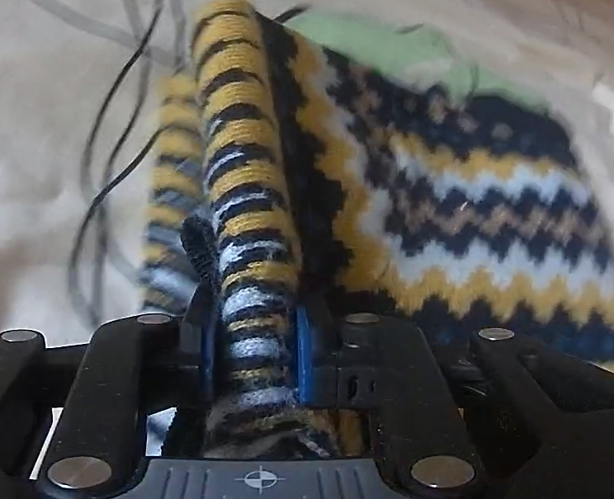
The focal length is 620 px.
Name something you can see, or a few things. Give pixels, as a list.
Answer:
- knitted garment (482, 178)

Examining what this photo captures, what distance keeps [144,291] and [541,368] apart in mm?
124

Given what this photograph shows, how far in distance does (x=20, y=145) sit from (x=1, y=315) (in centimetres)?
5.7

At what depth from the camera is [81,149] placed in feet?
0.61

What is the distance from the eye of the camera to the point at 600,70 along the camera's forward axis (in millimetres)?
465

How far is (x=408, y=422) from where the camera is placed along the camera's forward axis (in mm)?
73

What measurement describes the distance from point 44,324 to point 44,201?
39 millimetres

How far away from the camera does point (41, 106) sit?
184 millimetres

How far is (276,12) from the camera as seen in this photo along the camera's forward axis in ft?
0.86

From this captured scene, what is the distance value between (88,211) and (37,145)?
0.089 ft

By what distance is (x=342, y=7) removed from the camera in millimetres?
314

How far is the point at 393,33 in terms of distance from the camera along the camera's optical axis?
0.31 m

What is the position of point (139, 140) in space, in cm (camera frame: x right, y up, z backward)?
(-5.7, 3.7, -20.2)

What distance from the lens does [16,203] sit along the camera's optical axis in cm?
16.6

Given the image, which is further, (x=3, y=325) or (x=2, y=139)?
(x=2, y=139)

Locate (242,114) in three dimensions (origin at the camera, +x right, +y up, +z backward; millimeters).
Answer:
(-15, 31, -139)

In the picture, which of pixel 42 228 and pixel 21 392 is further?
pixel 42 228

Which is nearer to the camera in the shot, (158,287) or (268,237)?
(268,237)
